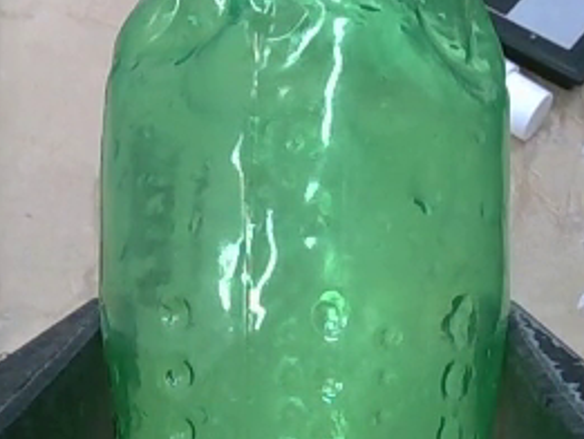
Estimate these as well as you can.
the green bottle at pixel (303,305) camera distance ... 10 centimeters
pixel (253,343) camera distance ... 10 centimeters
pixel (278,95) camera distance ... 11 centimeters
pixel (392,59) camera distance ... 11 centimeters
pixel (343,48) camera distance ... 11 centimeters
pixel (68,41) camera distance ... 47 centimeters
